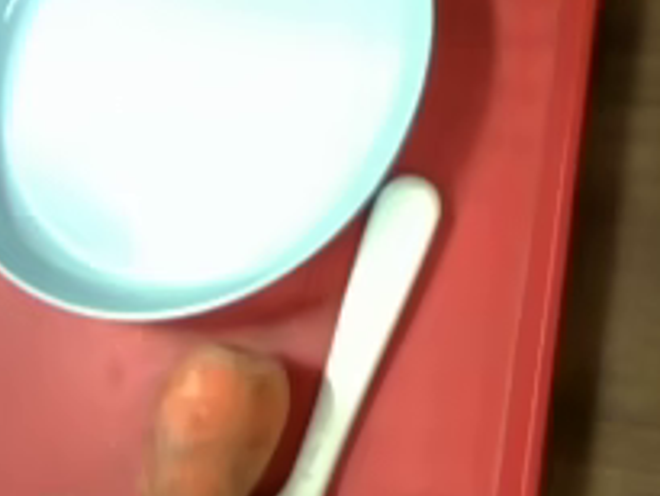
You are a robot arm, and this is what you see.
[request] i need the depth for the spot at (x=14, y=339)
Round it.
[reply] Estimated at 16 in.
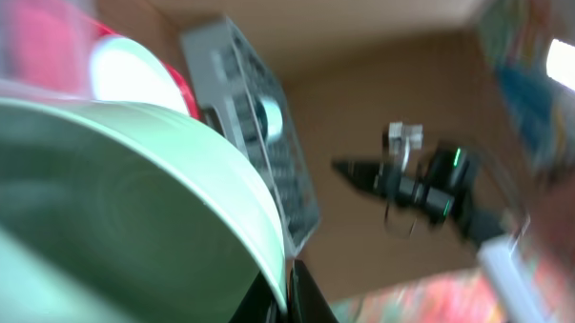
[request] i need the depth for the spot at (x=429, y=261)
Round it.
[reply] Estimated at 41 in.
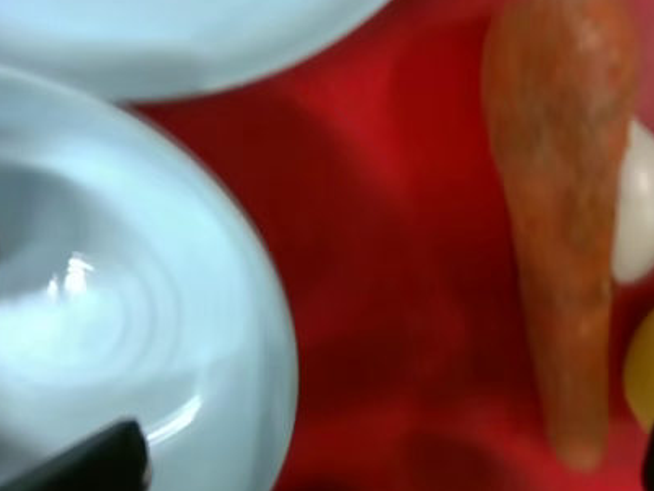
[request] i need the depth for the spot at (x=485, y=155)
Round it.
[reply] Estimated at 6 in.
